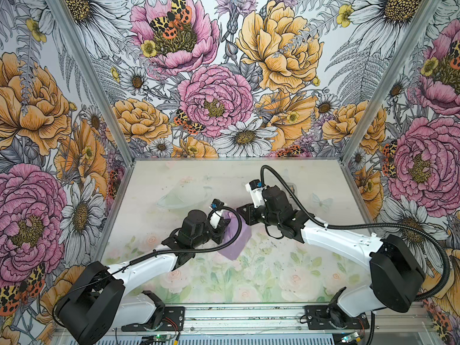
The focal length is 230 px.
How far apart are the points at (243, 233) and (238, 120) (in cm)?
56.5
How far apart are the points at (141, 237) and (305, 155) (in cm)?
96.2
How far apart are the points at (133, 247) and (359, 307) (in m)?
0.804
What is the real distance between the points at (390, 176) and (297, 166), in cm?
42.2
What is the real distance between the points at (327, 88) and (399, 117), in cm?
30.4
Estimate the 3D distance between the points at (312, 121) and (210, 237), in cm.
77.0
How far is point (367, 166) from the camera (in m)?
1.095
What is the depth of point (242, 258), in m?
0.887
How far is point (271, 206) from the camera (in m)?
0.668
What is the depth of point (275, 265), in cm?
87.2
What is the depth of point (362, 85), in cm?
97.9
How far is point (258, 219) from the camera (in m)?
0.742
